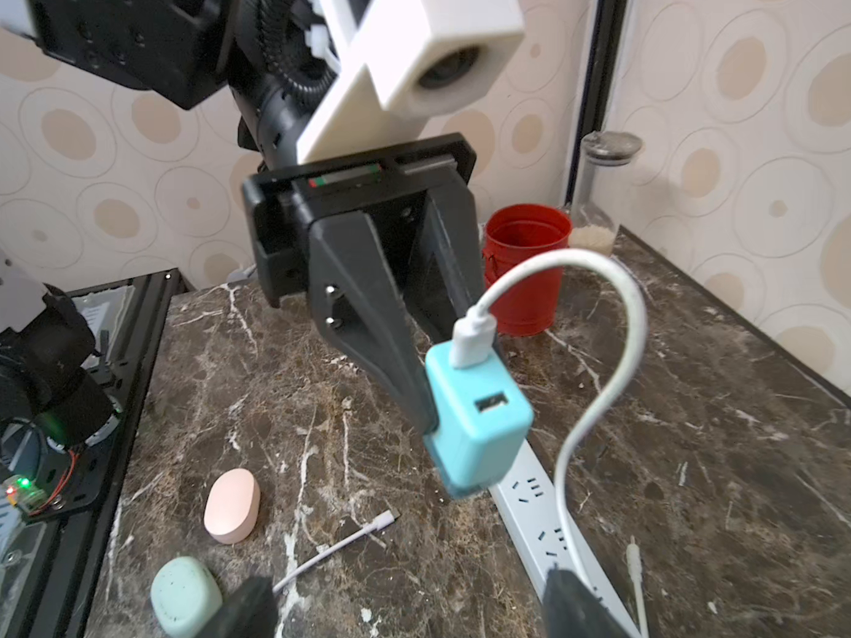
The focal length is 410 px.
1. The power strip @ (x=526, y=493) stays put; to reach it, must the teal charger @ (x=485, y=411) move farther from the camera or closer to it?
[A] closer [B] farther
[B]
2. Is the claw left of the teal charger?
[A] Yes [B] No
[A]
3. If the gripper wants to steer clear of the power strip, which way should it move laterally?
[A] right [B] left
[B]
